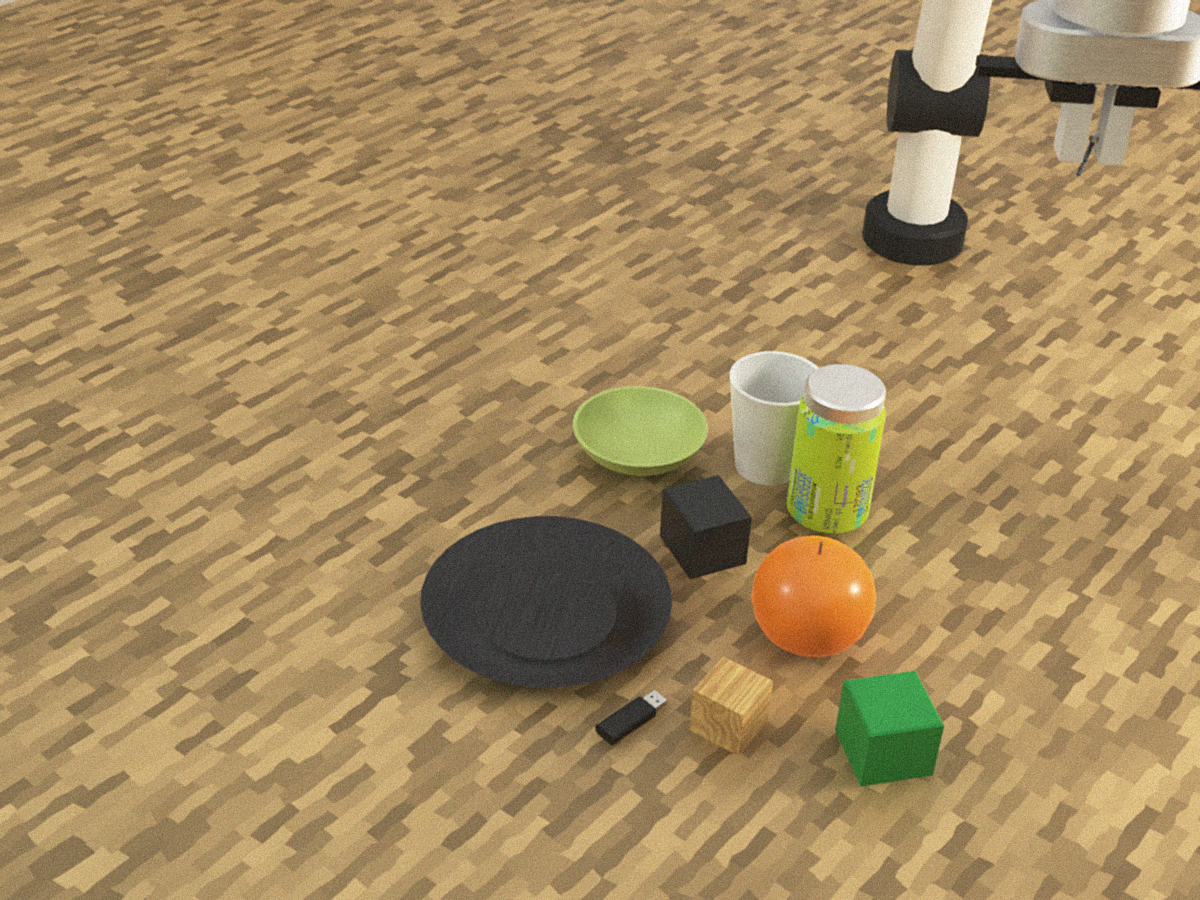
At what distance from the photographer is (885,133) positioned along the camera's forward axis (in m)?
1.707

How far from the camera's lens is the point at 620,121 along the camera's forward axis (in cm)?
171.2

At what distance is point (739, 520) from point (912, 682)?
18.5cm

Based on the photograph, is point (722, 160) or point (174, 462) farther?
point (722, 160)

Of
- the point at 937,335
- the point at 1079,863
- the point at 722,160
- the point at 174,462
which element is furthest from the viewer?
the point at 722,160

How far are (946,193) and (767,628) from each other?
0.594m

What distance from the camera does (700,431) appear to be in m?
1.227

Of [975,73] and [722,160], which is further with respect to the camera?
[722,160]

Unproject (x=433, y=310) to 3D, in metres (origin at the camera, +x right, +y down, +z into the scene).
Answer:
(-0.148, -0.124, 1.397)

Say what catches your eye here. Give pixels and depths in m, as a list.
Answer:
- cube [730,705]: 0.975 m
- bowl [640,430]: 1.256 m

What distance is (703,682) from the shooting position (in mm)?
991

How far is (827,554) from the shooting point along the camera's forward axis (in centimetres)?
103.2

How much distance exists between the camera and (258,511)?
3.835 ft

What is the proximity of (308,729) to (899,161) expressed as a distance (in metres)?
0.790

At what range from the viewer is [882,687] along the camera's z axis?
3.202 feet

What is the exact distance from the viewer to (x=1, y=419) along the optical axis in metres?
1.251

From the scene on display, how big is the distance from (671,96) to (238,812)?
1.070 metres

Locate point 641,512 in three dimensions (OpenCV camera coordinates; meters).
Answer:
(0.031, 0.047, 1.181)
